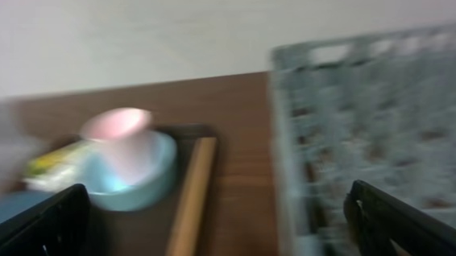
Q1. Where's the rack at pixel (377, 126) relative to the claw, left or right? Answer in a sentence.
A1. Relative to the gripper, the rack is on the right.

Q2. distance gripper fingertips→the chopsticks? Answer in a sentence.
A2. The distance separating the chopsticks from the fingertips is 9.4 inches.

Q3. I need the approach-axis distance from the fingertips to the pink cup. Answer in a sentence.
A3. Along where the gripper points, the separation between its tips and the pink cup is 7.2 inches.

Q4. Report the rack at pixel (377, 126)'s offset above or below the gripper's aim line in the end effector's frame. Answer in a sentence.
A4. The gripper's vertical error to the rack at pixel (377, 126), expressed in its own frame, is 3.8 inches down.

